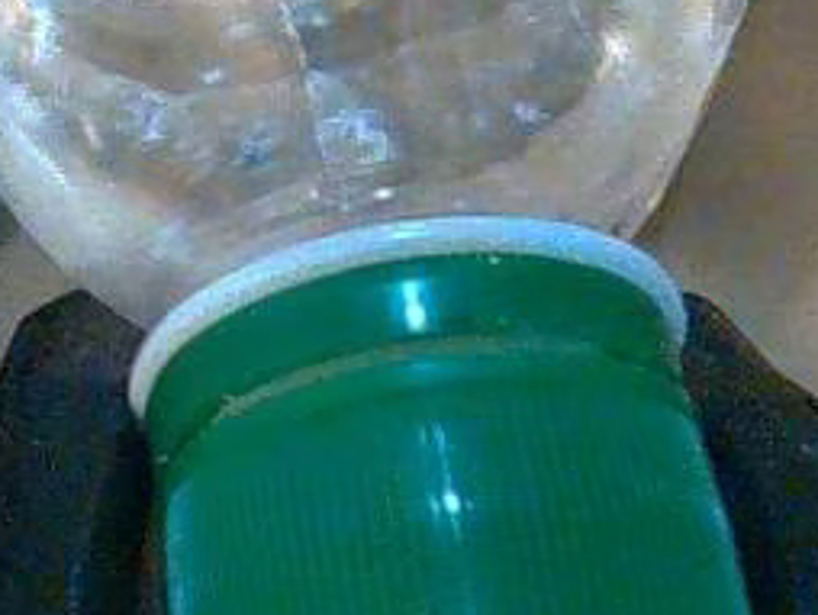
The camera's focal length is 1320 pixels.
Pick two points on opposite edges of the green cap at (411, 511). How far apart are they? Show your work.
Real size ≈ 2.8 cm
Endpoints: (150, 540), (713, 478)
Size in pixels = √((713 − 150)² + (540 − 478)²) = 566 px
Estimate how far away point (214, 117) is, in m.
0.080
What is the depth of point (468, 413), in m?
0.060
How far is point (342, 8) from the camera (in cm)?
8.0
